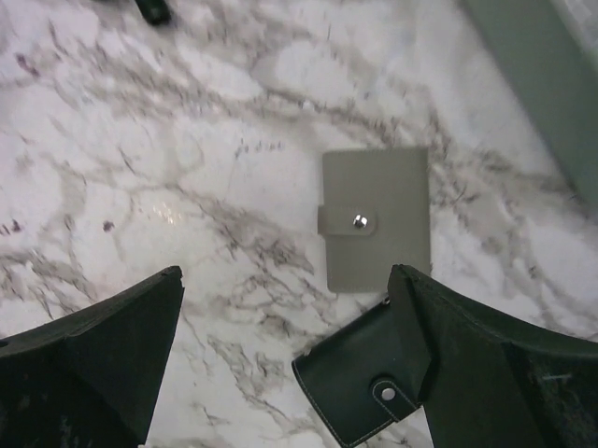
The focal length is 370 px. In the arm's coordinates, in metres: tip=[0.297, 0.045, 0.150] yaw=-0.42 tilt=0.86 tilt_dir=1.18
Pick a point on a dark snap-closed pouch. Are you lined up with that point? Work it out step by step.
Dark snap-closed pouch: pixel (360, 373)
Spot straight below the gripper: (303, 249)
Error right in the image ≈ 0.041 m
Error up in the image ≈ -0.090 m
Image right, in the arm's axes = (cos(yaw), sin(yaw)) = (cos(-0.42), sin(-0.42)) = (0.913, -0.408)
Image up, in the arm's axes = (-sin(yaw), cos(yaw)) = (0.408, 0.913)
Move = error right * image right + error up * image up = 0.041 * (0.913, -0.408) + (-0.090) * (0.408, 0.913) = (0.001, -0.099) m
Target = tip + move = (0.297, 0.045) + (0.001, -0.099) = (0.298, -0.054) m
Length of the move = sqrt(0.001^2 + (-0.099)^2) = 0.099 m
Lined up (within 0.02 m)? 0.099 >= 0.02, so no
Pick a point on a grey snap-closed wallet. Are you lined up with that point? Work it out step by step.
Grey snap-closed wallet: pixel (376, 202)
Spot straight below the gripper: (303, 249)
Error right in the image ≈ 0.054 m
Error up in the image ≈ 0.035 m
Image right, in the arm's axes = (cos(yaw), sin(yaw)) = (cos(-0.42), sin(-0.42)) = (0.913, -0.408)
Image up, in the arm's axes = (-sin(yaw), cos(yaw)) = (0.408, 0.913)
Move = error right * image right + error up * image up = 0.054 * (0.913, -0.408) + 0.035 * (0.408, 0.913) = (0.064, 0.010) m
Target = tip + move = (0.297, 0.045) + (0.064, 0.010) = (0.361, 0.055) m
Length of the move = sqrt(0.064^2 + 0.010^2) = 0.065 m
Lined up (within 0.02 m)? 0.065 >= 0.02, so no
